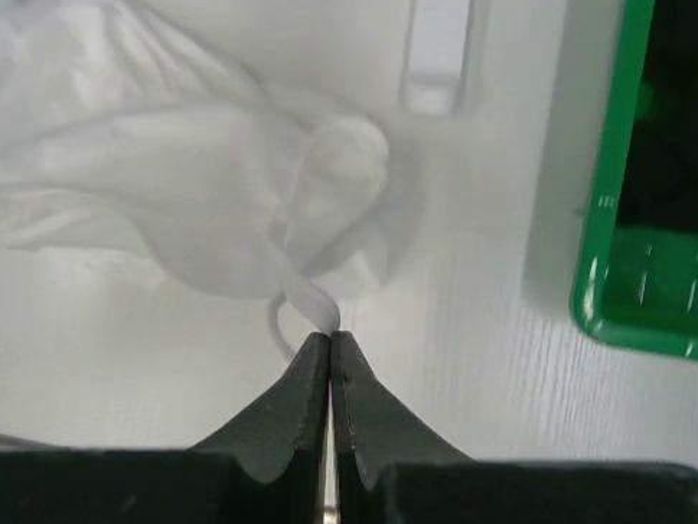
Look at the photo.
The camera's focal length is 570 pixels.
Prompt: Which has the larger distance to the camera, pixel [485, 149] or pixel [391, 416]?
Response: pixel [485, 149]

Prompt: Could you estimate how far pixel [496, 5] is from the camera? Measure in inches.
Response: about 12.8 in

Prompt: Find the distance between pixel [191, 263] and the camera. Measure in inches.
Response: about 11.3 in

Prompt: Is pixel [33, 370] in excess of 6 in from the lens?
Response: yep

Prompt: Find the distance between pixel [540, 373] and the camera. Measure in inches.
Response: about 12.6 in

